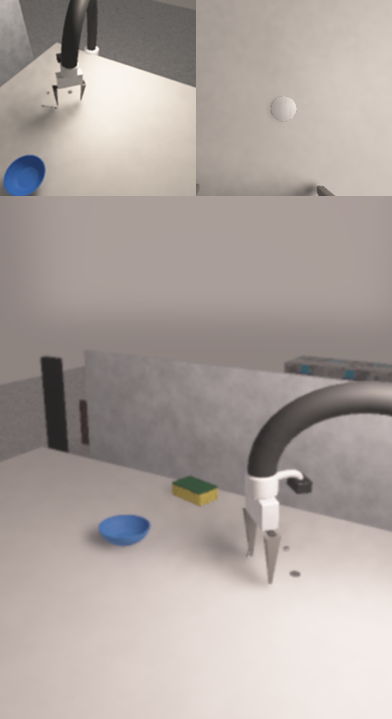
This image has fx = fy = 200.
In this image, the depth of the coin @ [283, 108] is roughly eighteen centimetres.
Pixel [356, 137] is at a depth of nineteen centimetres.
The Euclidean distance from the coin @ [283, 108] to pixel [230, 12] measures ten centimetres.
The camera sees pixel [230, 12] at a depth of eighteen centimetres.
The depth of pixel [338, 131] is nineteen centimetres.
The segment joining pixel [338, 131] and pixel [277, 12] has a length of twelve centimetres.
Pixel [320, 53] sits nineteen centimetres from the camera.
